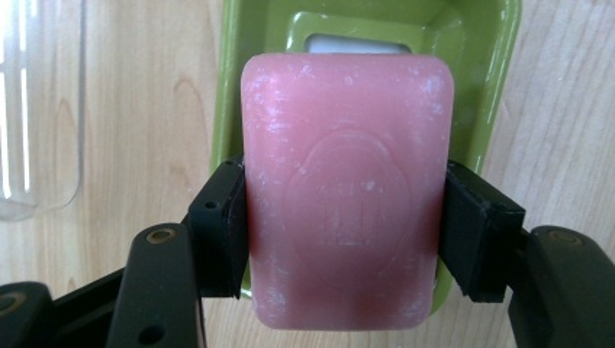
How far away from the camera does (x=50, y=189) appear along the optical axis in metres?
0.167

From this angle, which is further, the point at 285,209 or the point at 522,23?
the point at 522,23

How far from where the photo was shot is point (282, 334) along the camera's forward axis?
0.534 ft

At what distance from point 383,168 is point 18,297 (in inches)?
2.95

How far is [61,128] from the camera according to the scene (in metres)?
0.160

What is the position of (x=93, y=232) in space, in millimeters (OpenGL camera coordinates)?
(-116, -32, -169)

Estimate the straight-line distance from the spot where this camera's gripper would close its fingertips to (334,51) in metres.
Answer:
0.053

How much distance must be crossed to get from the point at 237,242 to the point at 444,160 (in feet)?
0.183

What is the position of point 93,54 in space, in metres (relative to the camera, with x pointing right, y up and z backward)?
(-0.104, 0.058, -0.151)

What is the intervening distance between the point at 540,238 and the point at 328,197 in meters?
0.047

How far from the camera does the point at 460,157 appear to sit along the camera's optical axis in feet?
0.349

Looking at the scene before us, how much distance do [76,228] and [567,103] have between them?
24.3 centimetres

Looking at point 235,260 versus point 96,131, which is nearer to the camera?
point 235,260

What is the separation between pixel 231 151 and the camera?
0.373 ft

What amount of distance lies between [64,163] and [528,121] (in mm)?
222

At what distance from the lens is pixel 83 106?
0.514 ft

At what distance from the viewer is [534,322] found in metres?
0.063

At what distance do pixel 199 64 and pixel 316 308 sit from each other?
117mm

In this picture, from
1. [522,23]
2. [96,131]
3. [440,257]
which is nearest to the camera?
[440,257]

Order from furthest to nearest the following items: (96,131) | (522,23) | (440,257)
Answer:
(96,131) > (522,23) > (440,257)

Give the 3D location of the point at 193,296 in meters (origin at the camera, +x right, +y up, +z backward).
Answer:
(-0.020, -0.021, -0.054)

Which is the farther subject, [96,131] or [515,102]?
[96,131]

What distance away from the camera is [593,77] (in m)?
0.124

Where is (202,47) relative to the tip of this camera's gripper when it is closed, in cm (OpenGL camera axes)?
(-5.8, 6.0, -3.1)

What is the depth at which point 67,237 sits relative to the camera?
0.172 meters

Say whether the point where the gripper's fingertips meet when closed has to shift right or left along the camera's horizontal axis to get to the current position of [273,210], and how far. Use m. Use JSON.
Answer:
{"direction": "left", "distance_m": 0.019}

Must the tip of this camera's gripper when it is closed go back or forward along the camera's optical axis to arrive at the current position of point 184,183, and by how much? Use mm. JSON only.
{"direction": "forward", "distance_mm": 44}
